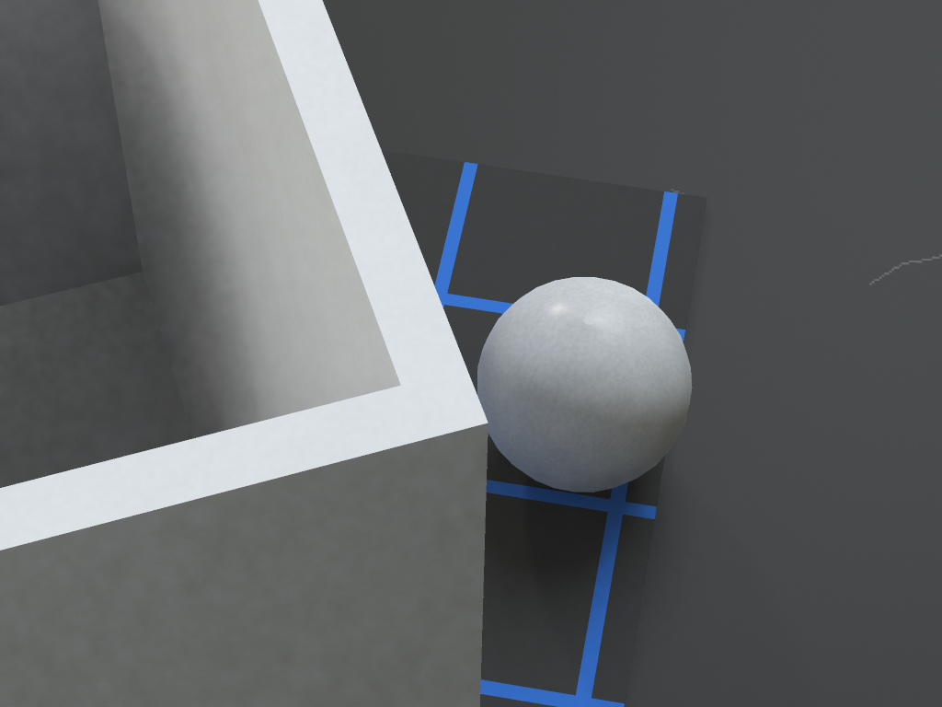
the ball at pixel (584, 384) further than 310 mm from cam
Yep
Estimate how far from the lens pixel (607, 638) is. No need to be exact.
439 mm
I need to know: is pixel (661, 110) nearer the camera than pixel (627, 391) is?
Nope
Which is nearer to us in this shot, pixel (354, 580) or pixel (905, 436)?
Pixel (354, 580)
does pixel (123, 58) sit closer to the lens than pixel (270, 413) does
Nope
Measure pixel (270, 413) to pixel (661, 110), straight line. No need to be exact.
224 mm
